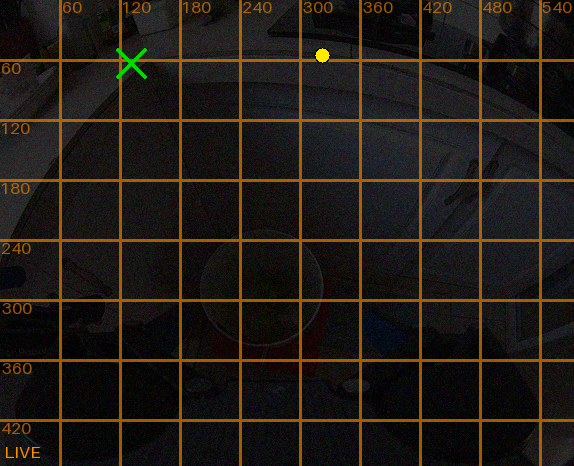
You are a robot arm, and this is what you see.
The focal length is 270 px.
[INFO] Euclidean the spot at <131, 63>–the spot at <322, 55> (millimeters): 302
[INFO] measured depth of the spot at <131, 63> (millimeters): 308
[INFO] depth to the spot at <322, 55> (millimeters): 273
